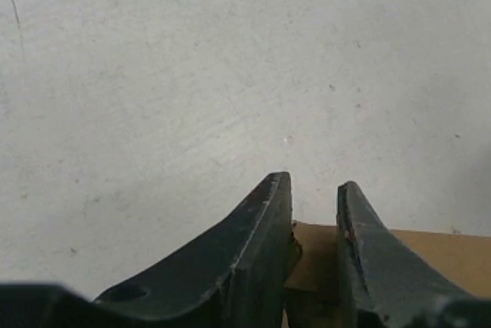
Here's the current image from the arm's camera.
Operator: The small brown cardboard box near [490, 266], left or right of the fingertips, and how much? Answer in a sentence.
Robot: It comes to 5.7 centimeters right.
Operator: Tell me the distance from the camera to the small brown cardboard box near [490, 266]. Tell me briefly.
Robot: 18.0 centimeters.
